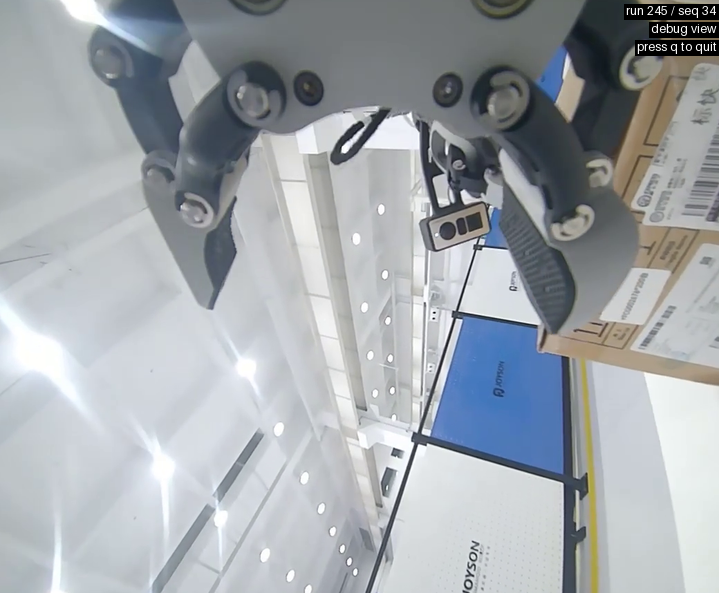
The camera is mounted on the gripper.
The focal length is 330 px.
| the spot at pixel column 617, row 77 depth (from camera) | 0.065 m. |
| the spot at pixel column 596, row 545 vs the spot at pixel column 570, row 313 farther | The spot at pixel column 596, row 545. |
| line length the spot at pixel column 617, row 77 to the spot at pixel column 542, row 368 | 3.126 m. |
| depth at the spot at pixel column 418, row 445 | 2.309 m. |
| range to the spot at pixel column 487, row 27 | 0.051 m. |
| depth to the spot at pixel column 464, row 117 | 0.064 m. |
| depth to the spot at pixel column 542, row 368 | 2.712 m. |
